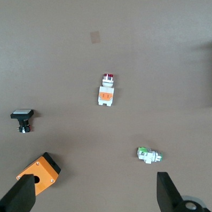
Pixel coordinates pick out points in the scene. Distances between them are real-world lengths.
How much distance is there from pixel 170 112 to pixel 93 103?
0.691 ft

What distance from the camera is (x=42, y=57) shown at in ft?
1.795

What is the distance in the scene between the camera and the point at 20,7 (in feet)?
1.725

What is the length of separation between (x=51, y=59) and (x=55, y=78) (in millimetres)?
53

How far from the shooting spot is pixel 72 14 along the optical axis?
524 mm

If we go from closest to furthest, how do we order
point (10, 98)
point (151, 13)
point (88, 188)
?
point (151, 13), point (10, 98), point (88, 188)

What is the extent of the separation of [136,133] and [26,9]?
1.435 feet

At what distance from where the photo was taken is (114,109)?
1.854 feet

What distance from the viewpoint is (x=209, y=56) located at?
1.741 ft

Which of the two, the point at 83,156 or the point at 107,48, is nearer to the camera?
the point at 107,48

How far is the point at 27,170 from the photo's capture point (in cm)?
53.8

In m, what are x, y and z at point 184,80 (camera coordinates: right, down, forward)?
(0.209, -0.067, 0.544)

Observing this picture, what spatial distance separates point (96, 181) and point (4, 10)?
0.527m

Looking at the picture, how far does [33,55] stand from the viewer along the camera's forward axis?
54.7cm

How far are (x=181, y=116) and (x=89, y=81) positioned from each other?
0.267 m

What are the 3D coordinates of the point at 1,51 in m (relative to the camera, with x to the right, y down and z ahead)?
(-0.277, -0.145, 0.548)

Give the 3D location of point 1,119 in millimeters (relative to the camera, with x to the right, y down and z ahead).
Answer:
(-292, 39, 583)

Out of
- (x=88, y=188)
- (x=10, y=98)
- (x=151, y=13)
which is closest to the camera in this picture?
(x=151, y=13)

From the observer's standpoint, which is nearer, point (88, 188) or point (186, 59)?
point (186, 59)

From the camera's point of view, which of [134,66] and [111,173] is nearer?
[134,66]

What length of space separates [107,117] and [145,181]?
0.219 m

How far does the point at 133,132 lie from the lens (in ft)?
1.887

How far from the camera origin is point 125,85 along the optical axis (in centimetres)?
55.2
